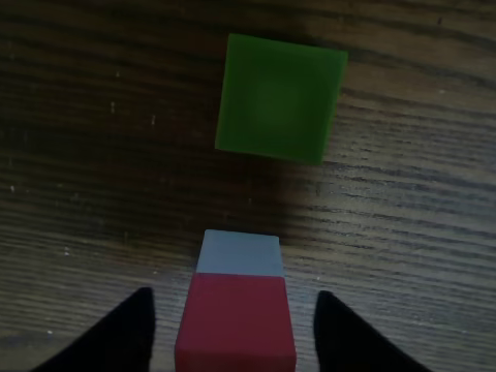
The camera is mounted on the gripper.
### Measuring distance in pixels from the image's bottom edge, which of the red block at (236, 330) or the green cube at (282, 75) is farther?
The green cube

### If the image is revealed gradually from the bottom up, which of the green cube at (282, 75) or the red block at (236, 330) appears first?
The red block

